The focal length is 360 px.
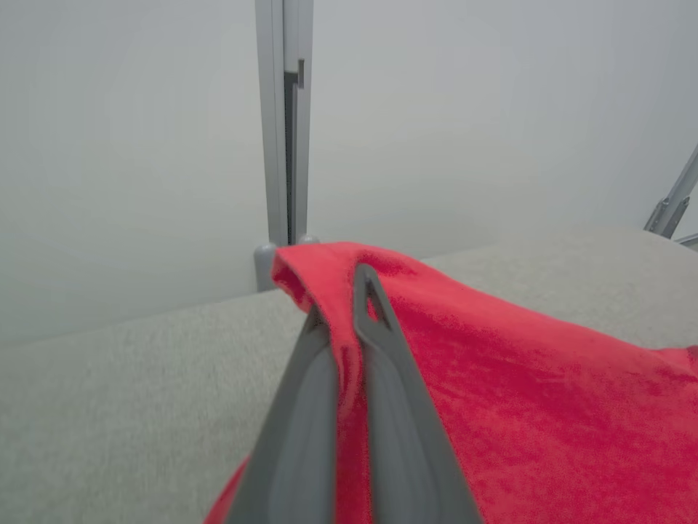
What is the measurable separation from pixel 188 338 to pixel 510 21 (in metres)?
0.578

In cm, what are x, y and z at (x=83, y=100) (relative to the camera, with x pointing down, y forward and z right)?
(-17.4, 37.3, -28.5)

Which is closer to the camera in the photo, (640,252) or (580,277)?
(580,277)

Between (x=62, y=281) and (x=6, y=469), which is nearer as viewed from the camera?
(x=6, y=469)

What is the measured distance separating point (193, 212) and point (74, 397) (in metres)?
0.318

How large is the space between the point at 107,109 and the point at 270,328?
326 millimetres

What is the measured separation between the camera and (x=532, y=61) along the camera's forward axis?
1.742ft

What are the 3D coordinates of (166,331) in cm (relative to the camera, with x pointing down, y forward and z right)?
(4.9, 25.6, -13.0)

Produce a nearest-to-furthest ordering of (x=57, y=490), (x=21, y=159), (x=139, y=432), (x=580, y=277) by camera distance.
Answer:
(x=57, y=490) < (x=139, y=432) < (x=580, y=277) < (x=21, y=159)

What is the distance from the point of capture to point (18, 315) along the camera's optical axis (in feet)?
1.567

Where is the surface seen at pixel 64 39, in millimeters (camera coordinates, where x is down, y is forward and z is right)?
(-221, 339, -284)

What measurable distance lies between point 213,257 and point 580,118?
26.91 inches

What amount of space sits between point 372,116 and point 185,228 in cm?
30.7

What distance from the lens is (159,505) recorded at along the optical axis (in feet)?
0.521

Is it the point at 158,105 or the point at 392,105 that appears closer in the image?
the point at 158,105

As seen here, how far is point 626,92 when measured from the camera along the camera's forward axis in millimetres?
619

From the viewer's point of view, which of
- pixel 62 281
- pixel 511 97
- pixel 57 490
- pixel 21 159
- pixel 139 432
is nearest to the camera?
pixel 57 490

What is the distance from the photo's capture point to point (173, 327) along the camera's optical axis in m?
0.260

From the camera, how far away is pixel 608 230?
43.5cm

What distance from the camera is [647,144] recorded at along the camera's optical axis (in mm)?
710

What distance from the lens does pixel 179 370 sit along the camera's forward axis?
0.737 ft

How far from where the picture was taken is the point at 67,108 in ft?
1.219

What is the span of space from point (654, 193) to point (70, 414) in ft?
3.635
